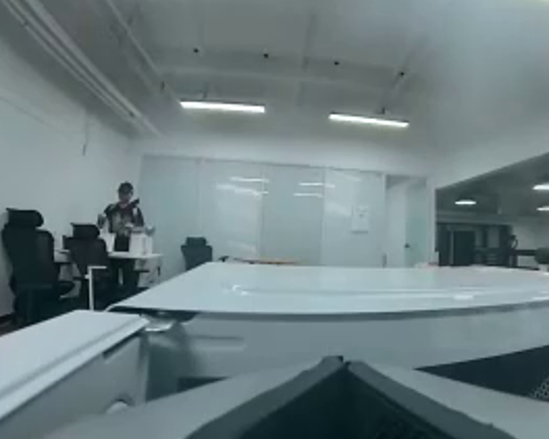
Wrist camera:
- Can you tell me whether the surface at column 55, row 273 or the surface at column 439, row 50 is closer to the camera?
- The surface at column 55, row 273
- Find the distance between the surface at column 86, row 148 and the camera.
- 4.54 meters
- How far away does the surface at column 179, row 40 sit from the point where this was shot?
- 4.59 meters
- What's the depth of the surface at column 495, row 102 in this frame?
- 3.84 meters
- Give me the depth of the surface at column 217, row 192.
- 6.07 meters
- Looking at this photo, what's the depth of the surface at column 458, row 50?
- 3.82 meters
